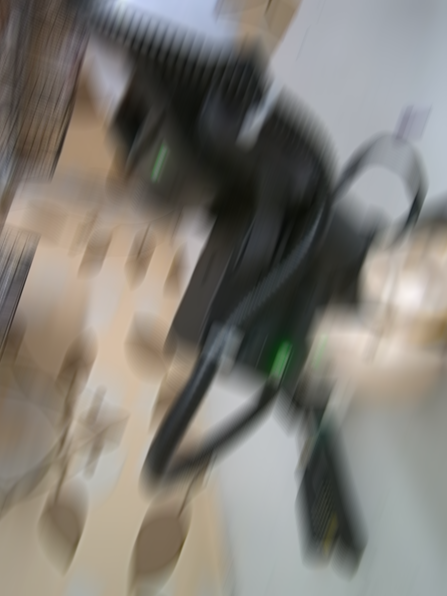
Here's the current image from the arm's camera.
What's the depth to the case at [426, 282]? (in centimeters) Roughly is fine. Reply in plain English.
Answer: Estimated at 7 centimetres.
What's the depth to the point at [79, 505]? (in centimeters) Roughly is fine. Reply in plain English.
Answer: I'd estimate 52 centimetres.
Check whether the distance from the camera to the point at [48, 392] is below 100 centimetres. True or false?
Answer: true
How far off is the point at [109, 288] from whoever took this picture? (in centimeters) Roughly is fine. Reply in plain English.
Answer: That's 76 centimetres.
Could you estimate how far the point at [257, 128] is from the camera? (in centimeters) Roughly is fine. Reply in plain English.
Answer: Its depth is about 14 centimetres.
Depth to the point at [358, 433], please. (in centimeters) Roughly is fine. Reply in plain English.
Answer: Its depth is about 36 centimetres.
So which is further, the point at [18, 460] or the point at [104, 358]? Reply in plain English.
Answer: The farther one is the point at [104, 358].
